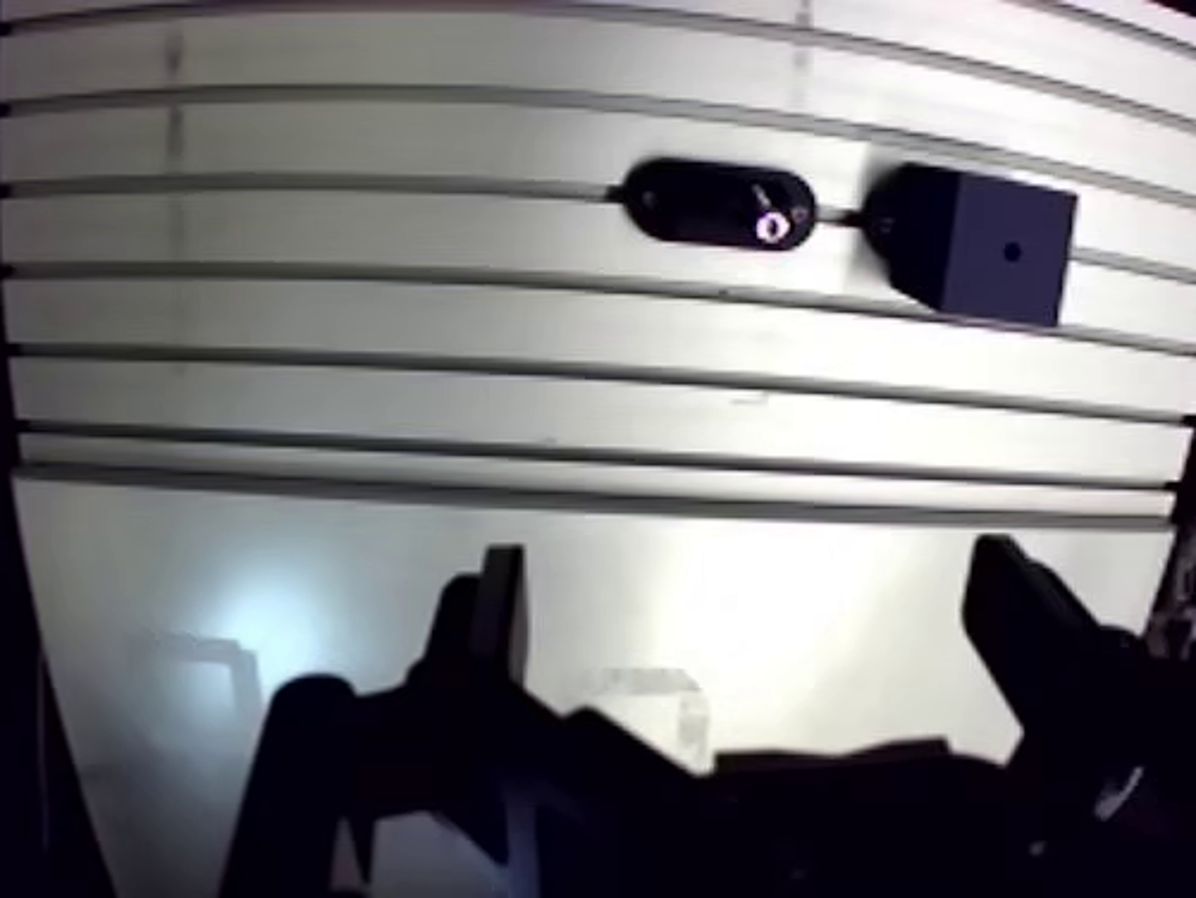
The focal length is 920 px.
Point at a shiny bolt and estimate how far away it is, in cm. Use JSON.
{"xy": [774, 225], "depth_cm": 44.0}
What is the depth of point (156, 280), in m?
0.48
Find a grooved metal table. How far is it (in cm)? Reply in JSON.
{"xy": [535, 359], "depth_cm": 51.1}
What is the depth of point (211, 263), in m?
0.48
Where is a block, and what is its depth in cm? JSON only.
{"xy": [982, 242], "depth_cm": 42.8}
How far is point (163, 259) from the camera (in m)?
0.48
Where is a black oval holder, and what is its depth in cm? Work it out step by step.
Position in the image: (717, 201)
Endpoints: (610, 193), (816, 214)
Apparent span = √((816 - 610)² + (214 - 193)²) = 207 px
Real span ≈ 11.4 cm
Depth = focal length · real span / apparent span = 920 · 11.4 / 207 = 50.7 cm
